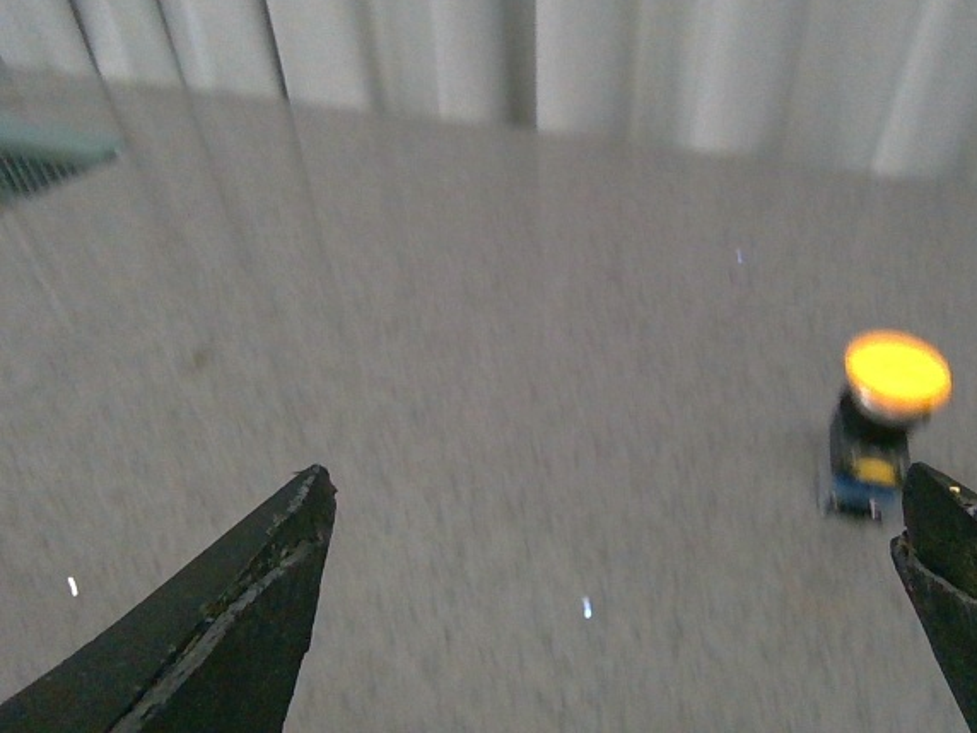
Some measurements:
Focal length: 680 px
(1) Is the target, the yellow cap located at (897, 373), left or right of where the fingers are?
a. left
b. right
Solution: b. right
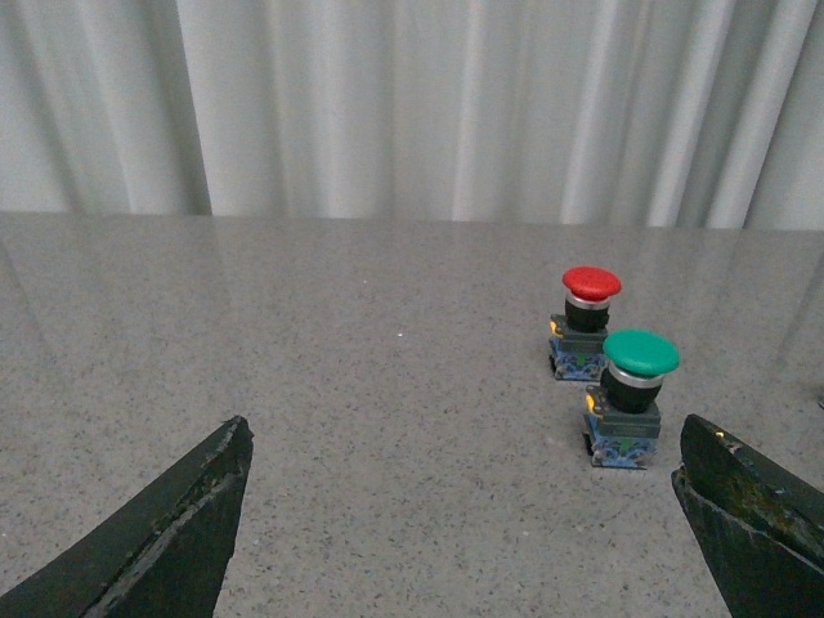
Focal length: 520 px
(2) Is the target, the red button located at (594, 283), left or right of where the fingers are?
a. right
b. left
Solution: a. right
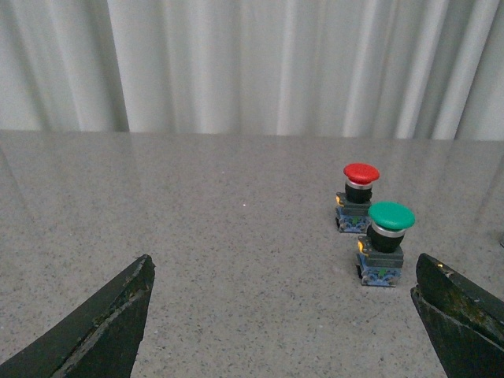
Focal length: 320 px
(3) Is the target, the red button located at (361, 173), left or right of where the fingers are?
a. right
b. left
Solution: a. right
